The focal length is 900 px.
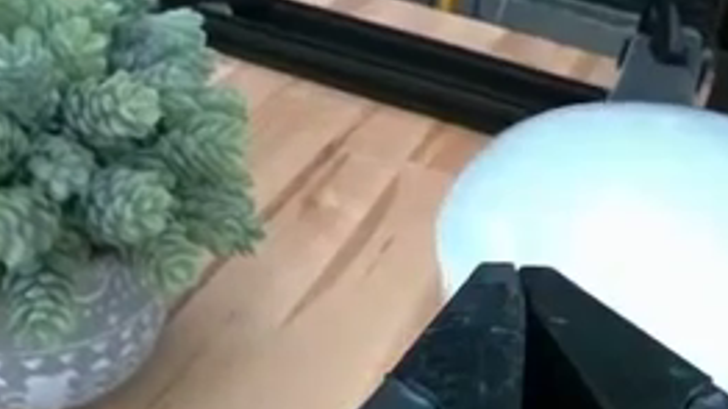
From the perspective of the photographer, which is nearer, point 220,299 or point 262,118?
point 220,299

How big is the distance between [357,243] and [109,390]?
0.137m

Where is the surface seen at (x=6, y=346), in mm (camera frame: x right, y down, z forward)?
(-106, 42, 275)

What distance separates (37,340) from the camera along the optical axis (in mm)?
243

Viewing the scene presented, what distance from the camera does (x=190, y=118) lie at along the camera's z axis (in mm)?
282

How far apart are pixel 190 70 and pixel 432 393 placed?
0.805 feet

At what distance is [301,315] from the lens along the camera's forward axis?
1.225 ft

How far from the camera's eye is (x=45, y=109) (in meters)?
0.256

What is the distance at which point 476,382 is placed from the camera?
0.242ft

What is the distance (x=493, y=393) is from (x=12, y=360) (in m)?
0.238

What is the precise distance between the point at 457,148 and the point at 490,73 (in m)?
0.081

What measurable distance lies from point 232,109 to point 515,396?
0.240 meters

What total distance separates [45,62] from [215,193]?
0.074 metres

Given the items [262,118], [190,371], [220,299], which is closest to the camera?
[190,371]

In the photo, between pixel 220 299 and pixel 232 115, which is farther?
pixel 220 299

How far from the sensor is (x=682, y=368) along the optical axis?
0.075m

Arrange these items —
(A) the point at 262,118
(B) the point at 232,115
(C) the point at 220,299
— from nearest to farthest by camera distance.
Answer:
(B) the point at 232,115, (C) the point at 220,299, (A) the point at 262,118

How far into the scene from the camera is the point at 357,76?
0.551 metres

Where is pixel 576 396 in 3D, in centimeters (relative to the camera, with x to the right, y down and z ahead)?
(1.8, 1.6, 7.6)

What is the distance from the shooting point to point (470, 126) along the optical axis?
53.3 centimetres

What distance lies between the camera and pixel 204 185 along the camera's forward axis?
0.969 ft

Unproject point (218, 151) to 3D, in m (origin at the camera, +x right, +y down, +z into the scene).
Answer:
(-0.044, -0.016, 0.278)
